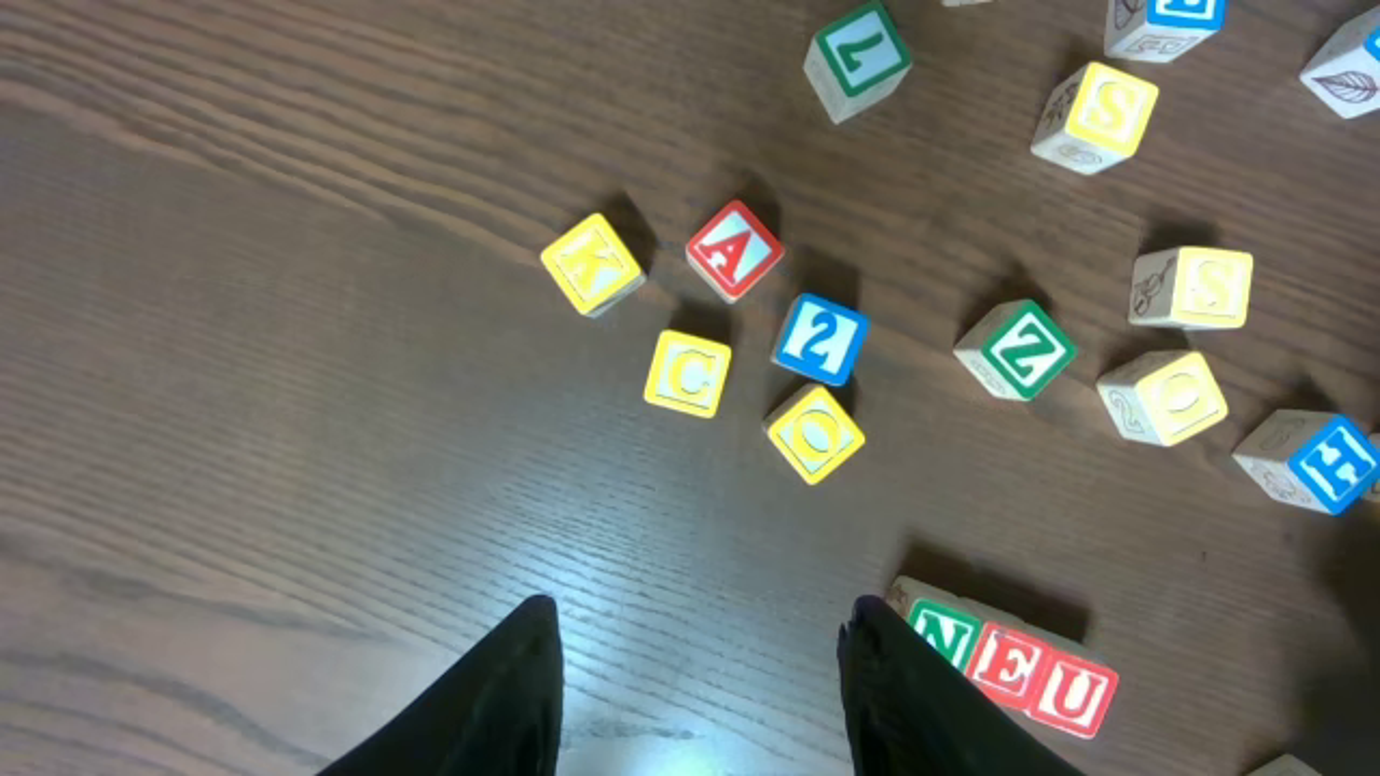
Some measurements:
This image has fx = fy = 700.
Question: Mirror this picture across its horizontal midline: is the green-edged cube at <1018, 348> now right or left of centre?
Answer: Right.

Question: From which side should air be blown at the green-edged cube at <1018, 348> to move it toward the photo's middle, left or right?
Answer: Right.

